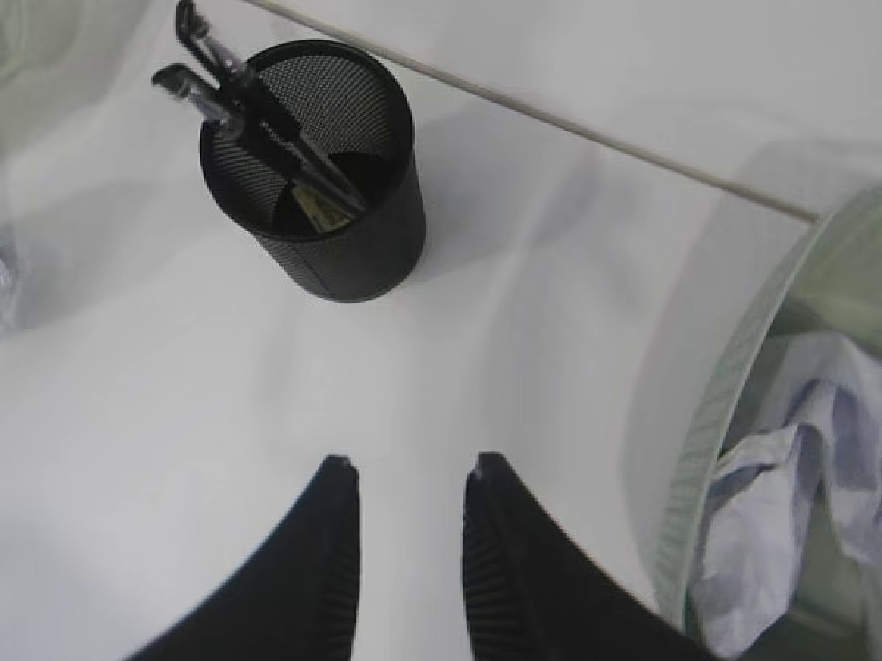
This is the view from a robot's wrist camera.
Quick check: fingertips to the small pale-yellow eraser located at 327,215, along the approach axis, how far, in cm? 25.4
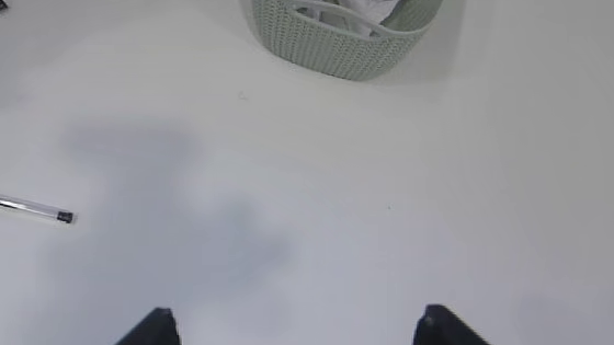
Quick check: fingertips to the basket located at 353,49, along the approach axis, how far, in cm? 33.8
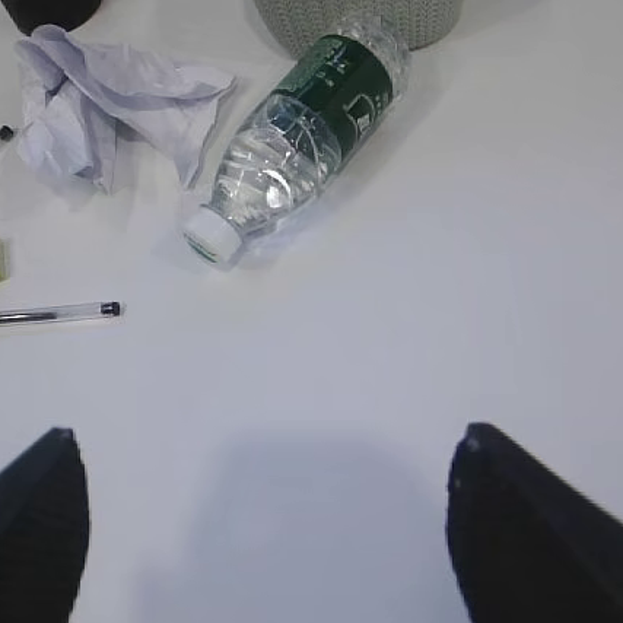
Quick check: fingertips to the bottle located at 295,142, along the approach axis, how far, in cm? 30.0
